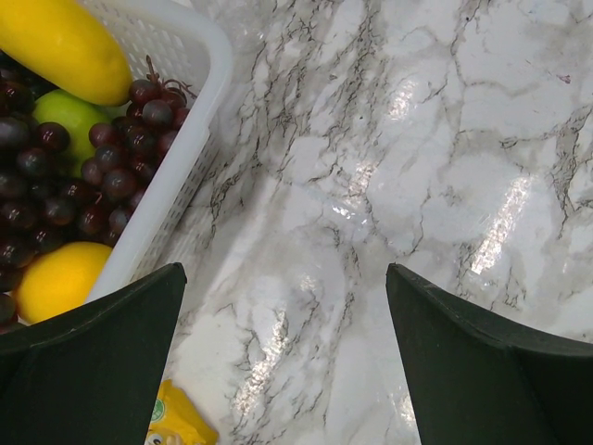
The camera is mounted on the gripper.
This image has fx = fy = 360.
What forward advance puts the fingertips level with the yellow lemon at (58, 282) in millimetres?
Estimated 43 millimeters.
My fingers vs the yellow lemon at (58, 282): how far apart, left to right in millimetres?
I'd say 152 millimeters left.
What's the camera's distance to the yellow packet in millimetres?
262 millimeters from the camera.
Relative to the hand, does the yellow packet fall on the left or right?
Hmm, left.
